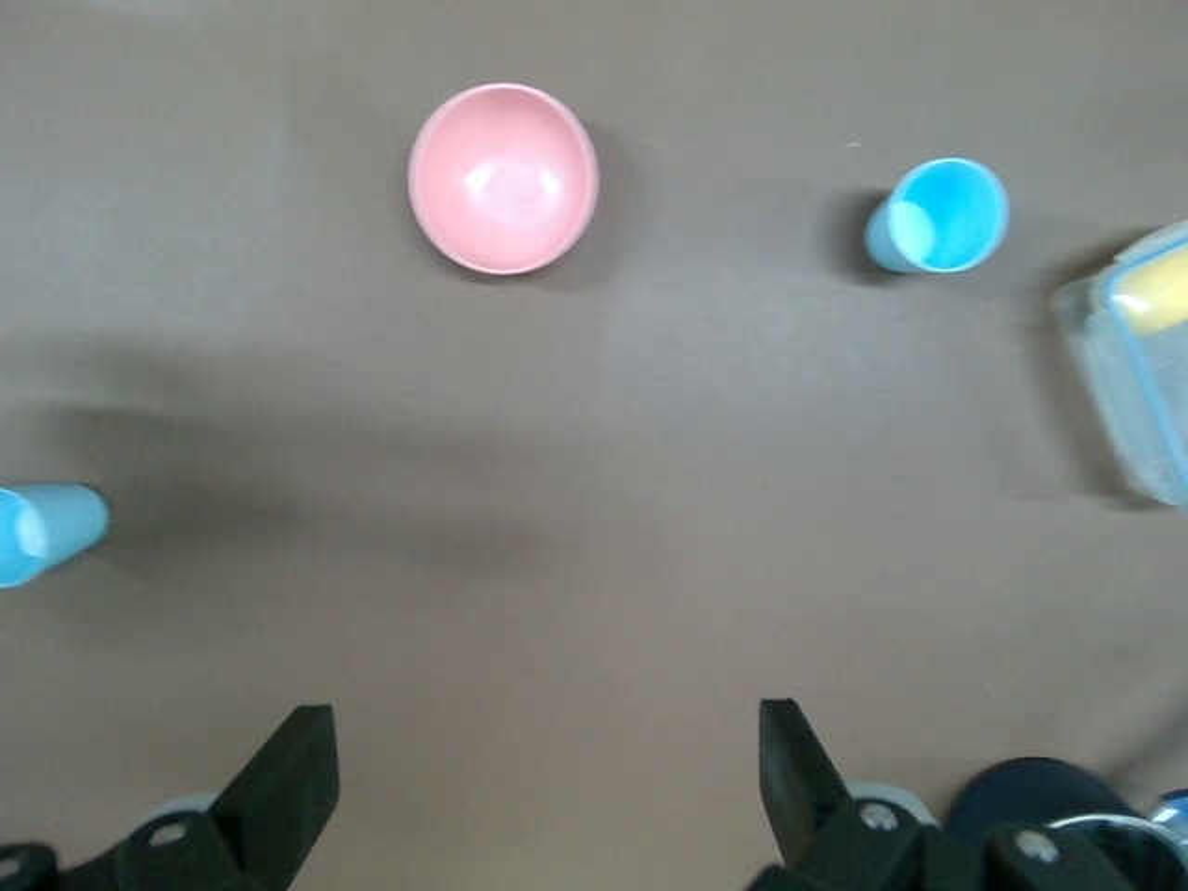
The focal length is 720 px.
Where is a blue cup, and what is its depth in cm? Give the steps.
Position in the image: (942, 221)
Edge pixels: (937, 160), (937, 271)
Span in pixels = 271 - 160 = 111 px
Physical span ~ 7.9 cm
Distance = focal length * physical span / span in pixels = 720 * 7.9 / 111 = 51.2 cm
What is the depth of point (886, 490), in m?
0.59
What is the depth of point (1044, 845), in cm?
9.3
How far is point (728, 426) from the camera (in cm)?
58.7
